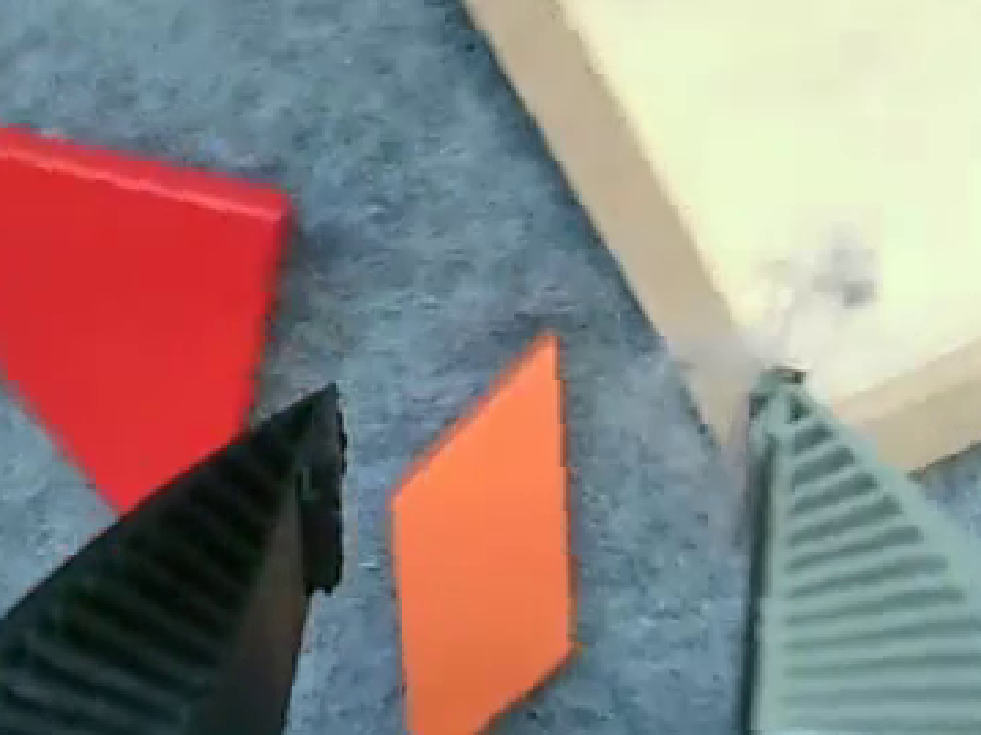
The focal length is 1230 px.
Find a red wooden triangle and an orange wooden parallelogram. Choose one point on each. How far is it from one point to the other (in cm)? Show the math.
Red wooden triangle: at (61, 252), depth: about 16.6 cm
Orange wooden parallelogram: at (485, 561), depth: about 17.8 cm
Difference in the image plane: about 7.3 cm
Depth difference = 17.8 - 16.6 = 1.2 cm
Total distance = sqrt(difference in the image plane^2 + depth difference^2) = sqrt(7.3^2 + 1.2^2) = 7.4 cm
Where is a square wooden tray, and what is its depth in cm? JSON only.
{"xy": [564, 66], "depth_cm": 15.5}
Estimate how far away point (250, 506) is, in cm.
11.1
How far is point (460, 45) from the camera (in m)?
0.162
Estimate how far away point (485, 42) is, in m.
0.162
